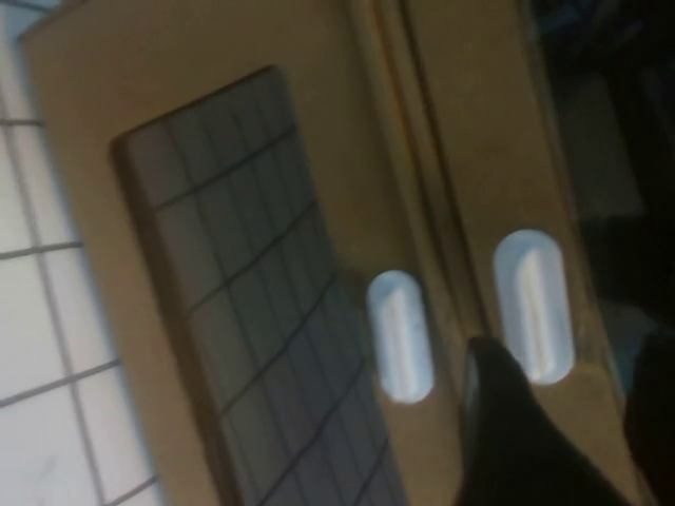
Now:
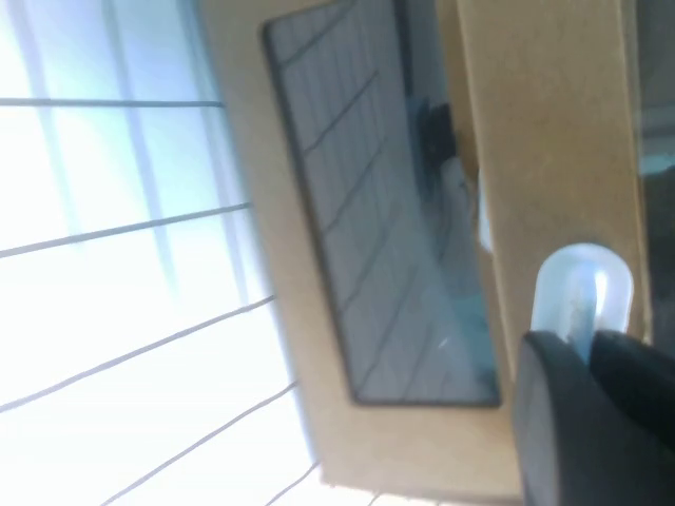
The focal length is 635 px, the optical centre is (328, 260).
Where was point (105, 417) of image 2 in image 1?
out of view
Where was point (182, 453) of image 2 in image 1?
out of view
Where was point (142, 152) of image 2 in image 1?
out of view
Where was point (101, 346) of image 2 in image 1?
out of view
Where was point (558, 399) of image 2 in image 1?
on the gripper
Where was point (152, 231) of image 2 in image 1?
out of view
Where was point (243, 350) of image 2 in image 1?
out of view
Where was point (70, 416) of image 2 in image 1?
out of view
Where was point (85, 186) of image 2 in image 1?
out of view
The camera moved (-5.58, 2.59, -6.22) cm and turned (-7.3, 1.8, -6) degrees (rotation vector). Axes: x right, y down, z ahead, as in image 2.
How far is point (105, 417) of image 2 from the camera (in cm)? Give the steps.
Same point in image 1: out of view, so can't triangulate
Estimated depth: about 25.0 cm
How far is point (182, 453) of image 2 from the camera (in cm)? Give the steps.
Same point in image 1: out of view, so can't triangulate
Estimated depth: about 28.5 cm
